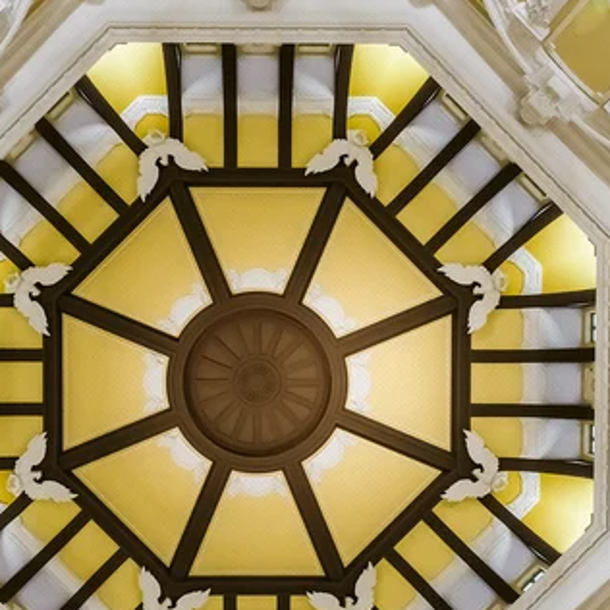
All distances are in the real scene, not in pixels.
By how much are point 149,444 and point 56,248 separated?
4.30 m

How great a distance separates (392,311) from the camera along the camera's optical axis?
2006cm

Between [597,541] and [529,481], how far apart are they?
2.92 m

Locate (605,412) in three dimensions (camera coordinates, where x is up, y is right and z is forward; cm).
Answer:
(-166, 461, 1609)

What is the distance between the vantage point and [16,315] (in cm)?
1881

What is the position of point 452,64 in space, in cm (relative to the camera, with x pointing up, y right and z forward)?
(343, 211, 1539)

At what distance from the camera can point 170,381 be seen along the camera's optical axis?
66.5ft

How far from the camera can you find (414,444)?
19859mm

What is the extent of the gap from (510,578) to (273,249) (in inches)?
296

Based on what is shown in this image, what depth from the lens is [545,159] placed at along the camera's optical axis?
619 inches

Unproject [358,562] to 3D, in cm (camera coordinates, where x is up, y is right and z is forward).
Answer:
(-498, 103, 1981)

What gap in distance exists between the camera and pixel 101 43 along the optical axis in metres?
15.0

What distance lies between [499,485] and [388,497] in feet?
7.44

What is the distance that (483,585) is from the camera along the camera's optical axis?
18530 mm

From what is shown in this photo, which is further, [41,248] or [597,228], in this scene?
[41,248]

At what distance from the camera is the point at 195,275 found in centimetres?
2014

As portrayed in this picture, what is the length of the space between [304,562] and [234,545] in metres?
1.42

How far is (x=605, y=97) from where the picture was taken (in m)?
14.7

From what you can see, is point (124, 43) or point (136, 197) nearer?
point (124, 43)

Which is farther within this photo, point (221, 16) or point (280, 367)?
point (280, 367)

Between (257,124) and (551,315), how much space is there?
6136mm
